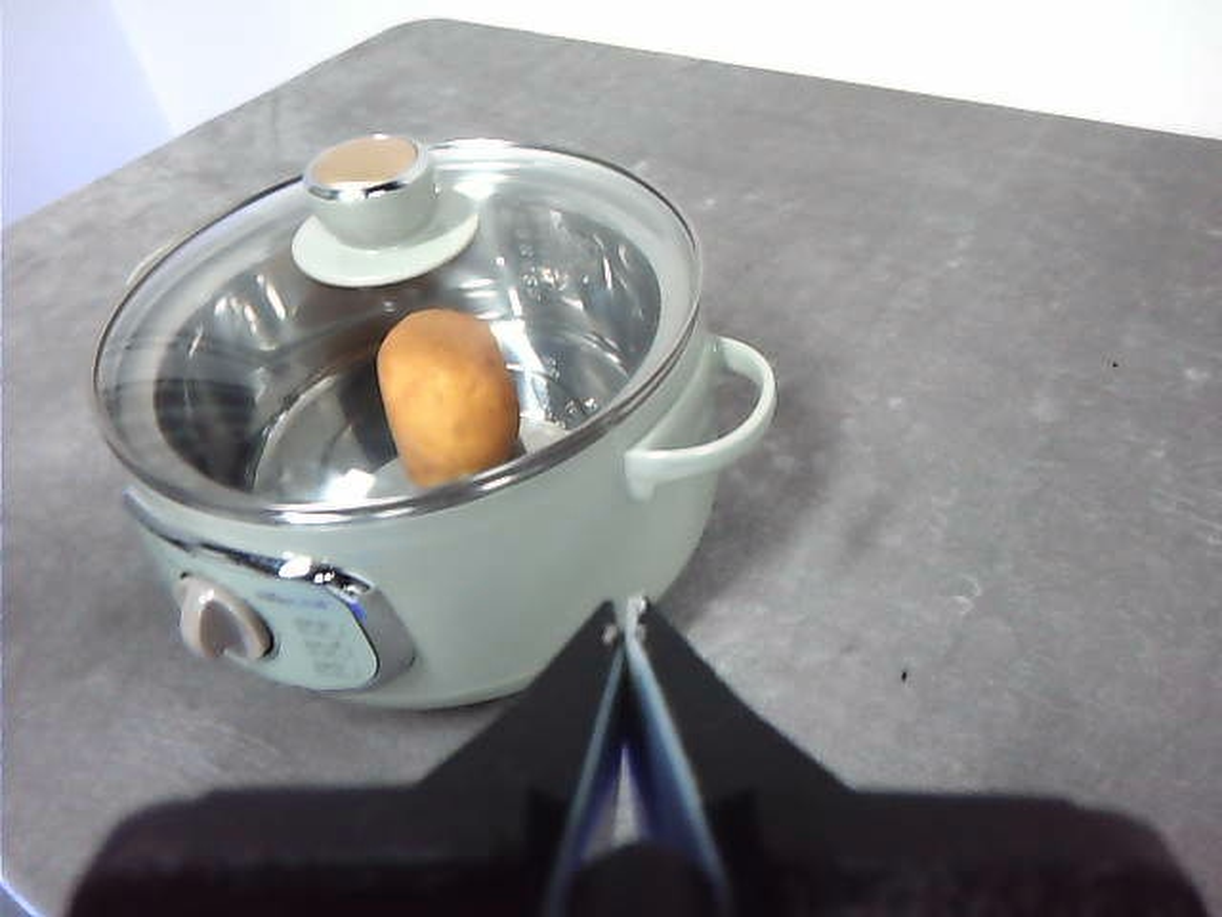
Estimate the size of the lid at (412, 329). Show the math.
Actual size ≈ 22.8 cm
Edge pixels: (96, 367), (696, 296)
Apparent size = √((696 − 96)² + (367 − 296)²) = 604 px
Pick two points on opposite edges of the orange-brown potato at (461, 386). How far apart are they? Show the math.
Actual size ≈ 5.3 cm
Edge pixels: (385, 412), (507, 372)
Apparent size = √((507 − 385)² + (412 − 372)²) = 128 px
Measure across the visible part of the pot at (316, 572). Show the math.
Actual size ≈ 23.1 cm
Edge pixels: (163, 579), (695, 252)
Apparent size = √((695 − 163)² + (579 − 252)²) = 624 px
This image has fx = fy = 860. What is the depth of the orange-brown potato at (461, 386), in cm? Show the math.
Distance = focal length × actual size ÷ apparent size = 860 × 5.3 ÷ 128 = 35.6 cm
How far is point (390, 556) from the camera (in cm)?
27.6
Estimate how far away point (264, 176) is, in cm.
73.1
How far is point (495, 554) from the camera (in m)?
0.287
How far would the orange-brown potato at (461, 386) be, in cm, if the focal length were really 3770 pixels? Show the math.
Distance = focal length × actual size ÷ apparent size = 3770 × 5.3 ÷ 128 = 156.1 cm
